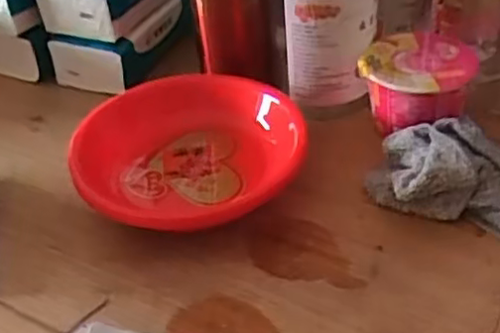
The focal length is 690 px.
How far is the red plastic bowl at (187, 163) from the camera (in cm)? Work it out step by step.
Edges: (67, 149), (307, 149)
True size ≈ 20.2 cm
Size in the image = 307 - 67 = 240 px
Depth = focal length * true size / size in the image = 690 * 20.2 / 240 = 58.1 cm
